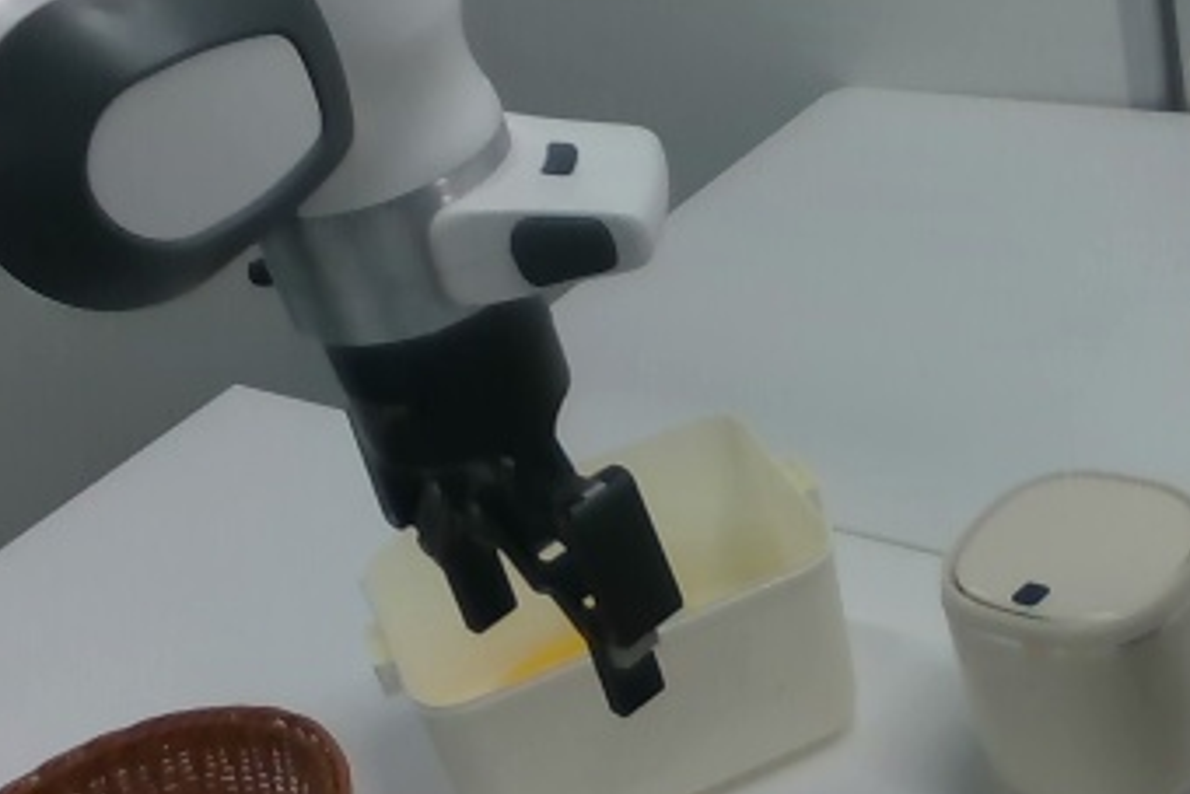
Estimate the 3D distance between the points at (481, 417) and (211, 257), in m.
0.127
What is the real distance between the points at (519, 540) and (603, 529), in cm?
4.3
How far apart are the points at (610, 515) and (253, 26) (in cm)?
20.3
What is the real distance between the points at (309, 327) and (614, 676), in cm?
16.5
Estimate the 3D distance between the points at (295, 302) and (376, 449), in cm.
6.3
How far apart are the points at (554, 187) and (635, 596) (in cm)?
15.0
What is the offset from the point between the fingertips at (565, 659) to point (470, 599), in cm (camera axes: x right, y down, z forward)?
-3.8, -2.1, 1.7
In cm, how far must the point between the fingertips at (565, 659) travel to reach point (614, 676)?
5.4
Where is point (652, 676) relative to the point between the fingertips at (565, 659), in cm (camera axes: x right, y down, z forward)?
3.5, 0.3, -4.4
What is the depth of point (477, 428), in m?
0.697
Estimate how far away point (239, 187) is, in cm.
58.3
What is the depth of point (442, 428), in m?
0.694
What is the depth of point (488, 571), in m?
0.818
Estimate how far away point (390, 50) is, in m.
0.622
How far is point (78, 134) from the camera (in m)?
0.551
